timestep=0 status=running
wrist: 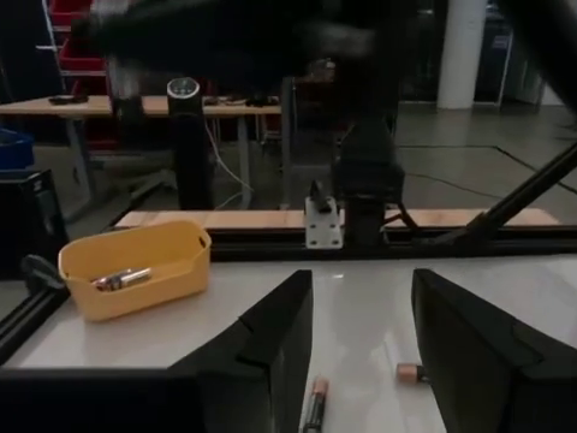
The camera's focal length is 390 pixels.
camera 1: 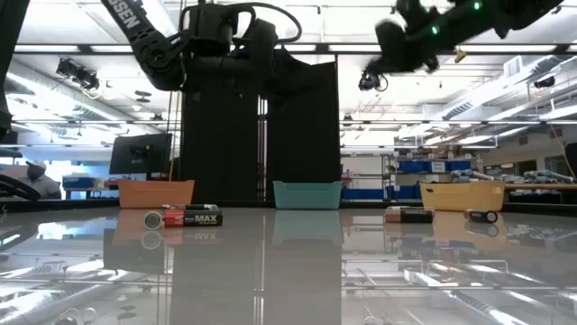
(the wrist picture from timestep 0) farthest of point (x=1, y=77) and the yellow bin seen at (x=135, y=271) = point (x=1, y=77)
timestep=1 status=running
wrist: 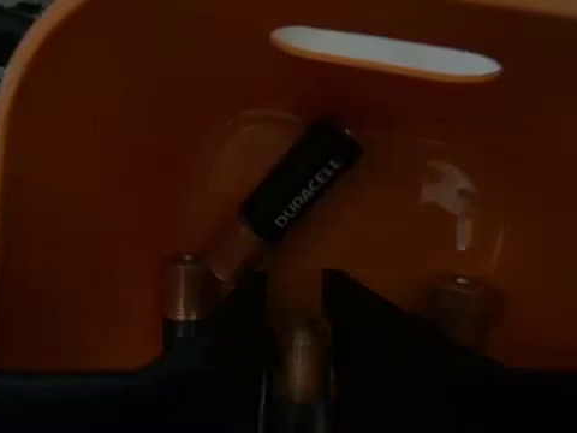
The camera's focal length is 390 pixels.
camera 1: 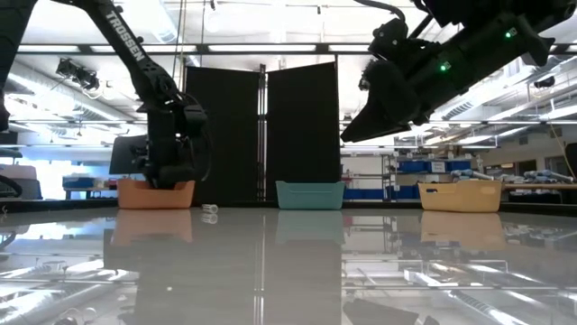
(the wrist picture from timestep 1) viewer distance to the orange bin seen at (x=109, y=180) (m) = 0.09
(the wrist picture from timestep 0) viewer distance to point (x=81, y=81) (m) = 3.40
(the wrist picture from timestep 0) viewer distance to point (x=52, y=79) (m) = 3.65
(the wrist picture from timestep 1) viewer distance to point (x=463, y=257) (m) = 0.11
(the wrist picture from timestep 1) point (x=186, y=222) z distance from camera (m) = 0.11
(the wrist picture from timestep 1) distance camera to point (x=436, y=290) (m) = 0.11
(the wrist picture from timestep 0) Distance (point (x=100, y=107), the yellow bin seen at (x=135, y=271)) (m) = 2.61
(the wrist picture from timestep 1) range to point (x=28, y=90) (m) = 0.06
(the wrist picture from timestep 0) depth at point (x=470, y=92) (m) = 5.22
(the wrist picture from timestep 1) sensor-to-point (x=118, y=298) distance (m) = 0.11
